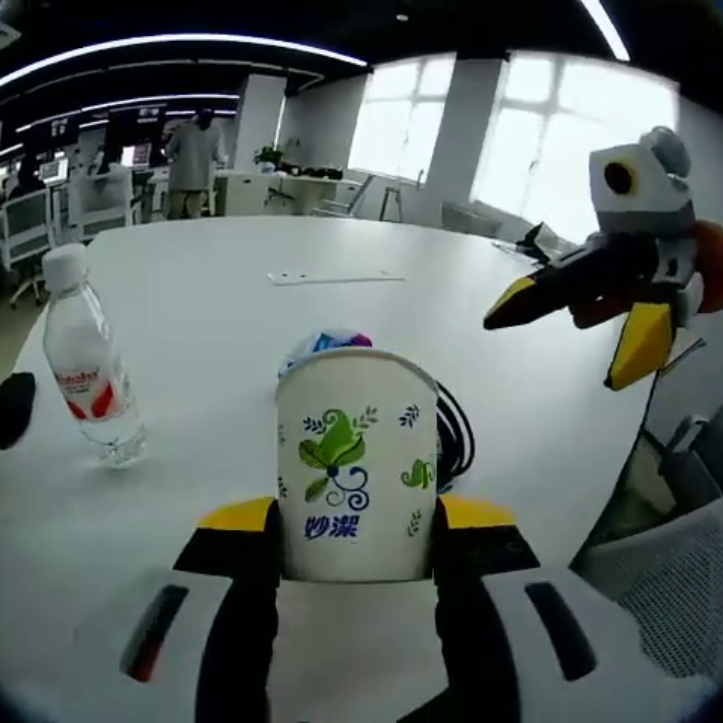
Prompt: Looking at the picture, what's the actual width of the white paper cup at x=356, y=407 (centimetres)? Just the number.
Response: 6

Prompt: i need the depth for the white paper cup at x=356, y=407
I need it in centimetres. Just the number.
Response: 10

